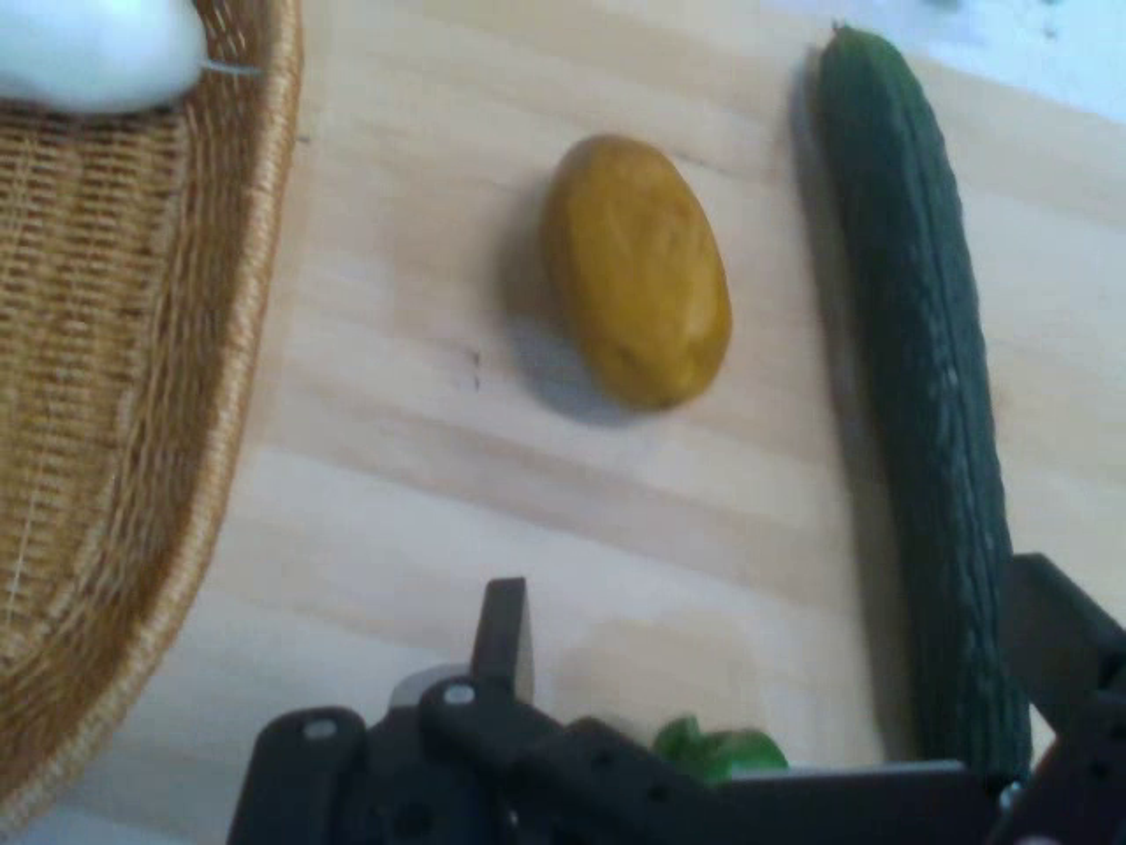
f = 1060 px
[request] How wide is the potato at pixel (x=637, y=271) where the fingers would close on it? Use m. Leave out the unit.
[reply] 0.052
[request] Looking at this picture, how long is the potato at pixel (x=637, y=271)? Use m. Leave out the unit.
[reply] 0.090
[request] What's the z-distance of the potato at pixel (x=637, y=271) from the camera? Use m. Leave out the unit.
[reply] 0.322
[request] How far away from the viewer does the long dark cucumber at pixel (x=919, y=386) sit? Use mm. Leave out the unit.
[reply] 349
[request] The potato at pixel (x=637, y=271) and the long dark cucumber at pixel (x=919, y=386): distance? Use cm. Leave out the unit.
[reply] 10.3
